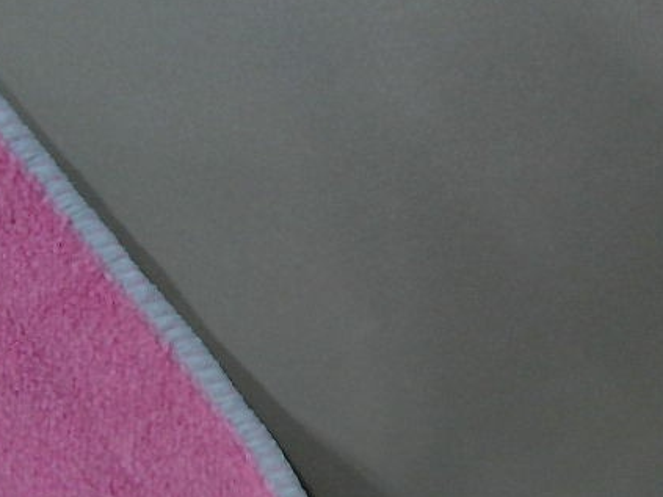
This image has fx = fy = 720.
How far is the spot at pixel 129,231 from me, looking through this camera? Around 0.169m
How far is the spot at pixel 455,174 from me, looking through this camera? Around 0.157m
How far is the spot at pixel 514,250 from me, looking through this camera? Around 0.156m
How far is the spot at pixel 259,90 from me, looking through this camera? Around 0.164m
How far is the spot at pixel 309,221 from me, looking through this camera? Around 0.162m
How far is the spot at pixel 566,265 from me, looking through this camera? Around 0.154m
